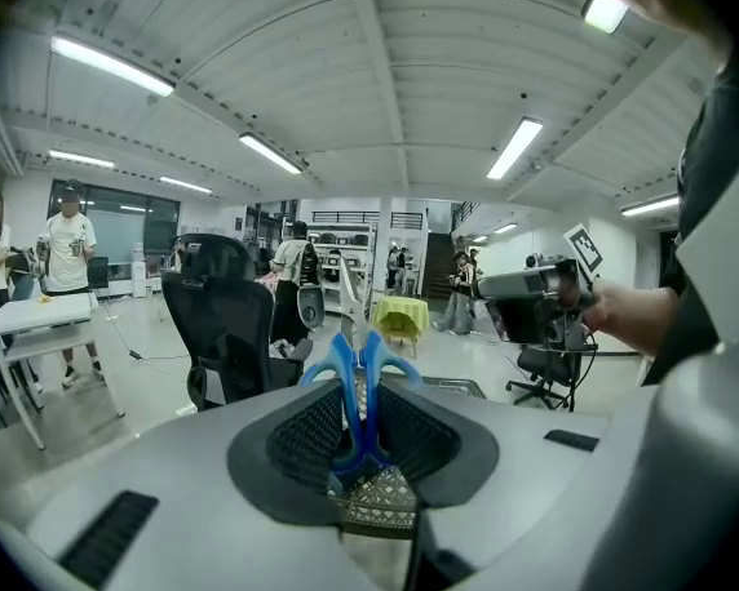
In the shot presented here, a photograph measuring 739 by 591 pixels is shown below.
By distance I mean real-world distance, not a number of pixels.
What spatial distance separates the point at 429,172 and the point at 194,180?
4.795 metres

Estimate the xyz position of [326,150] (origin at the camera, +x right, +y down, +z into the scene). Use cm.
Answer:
(-64.6, -222.0, 247.8)

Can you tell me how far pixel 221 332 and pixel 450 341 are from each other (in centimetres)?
307.5

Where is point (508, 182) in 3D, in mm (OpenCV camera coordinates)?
(2481, -1959, 2721)

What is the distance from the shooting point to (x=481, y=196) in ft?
10.530

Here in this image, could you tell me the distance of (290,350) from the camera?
2133 mm

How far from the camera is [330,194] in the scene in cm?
380.9

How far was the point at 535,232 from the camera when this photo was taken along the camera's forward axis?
3672mm

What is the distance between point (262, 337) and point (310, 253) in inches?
51.59

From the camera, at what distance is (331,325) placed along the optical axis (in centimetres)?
322.1

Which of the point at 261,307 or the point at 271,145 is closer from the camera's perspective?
the point at 261,307

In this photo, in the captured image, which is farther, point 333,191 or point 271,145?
point 333,191

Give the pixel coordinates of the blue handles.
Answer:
[359, 387]

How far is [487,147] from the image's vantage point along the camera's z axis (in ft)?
6.525

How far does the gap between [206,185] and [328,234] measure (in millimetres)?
3085

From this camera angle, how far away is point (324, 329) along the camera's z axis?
3018 mm

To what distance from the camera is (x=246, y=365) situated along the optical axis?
0.671 m

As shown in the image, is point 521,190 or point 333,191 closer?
point 521,190
